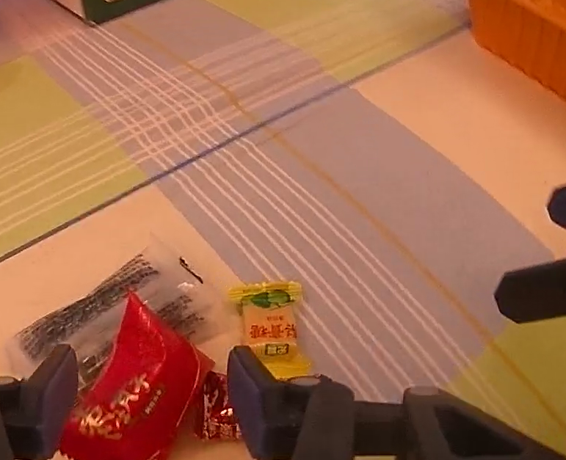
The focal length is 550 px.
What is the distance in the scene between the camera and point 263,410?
0.10m

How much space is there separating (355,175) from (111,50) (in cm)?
20.0

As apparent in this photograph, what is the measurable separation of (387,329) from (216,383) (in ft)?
0.26

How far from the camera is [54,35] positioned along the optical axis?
0.38 metres

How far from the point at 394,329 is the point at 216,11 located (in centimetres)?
28.6

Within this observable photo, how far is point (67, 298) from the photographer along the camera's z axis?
0.23 meters

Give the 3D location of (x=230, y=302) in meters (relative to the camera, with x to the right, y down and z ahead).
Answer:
(-0.022, 0.031, 0.235)

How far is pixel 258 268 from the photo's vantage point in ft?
0.83

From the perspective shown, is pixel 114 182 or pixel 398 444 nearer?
pixel 398 444

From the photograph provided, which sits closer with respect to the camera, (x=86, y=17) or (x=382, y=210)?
(x=382, y=210)

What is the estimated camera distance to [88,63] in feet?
1.16

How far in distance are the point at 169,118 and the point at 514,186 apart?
207 millimetres

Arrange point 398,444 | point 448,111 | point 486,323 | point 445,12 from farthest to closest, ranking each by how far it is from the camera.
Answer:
point 445,12, point 448,111, point 486,323, point 398,444

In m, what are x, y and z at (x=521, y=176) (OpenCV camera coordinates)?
(0.144, -0.030, 0.305)

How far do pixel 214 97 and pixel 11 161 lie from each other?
0.13 metres

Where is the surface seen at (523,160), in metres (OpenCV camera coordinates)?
(0.150, -0.041, 0.314)

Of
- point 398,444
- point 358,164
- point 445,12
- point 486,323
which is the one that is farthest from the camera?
point 445,12

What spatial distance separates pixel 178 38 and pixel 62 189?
0.16 m

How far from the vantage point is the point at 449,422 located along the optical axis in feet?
0.30

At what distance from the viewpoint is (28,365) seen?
7.58 inches

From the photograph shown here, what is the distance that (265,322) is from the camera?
0.724 ft

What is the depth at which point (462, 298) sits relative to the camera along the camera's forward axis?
24.9cm

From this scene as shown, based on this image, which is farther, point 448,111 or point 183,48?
point 183,48
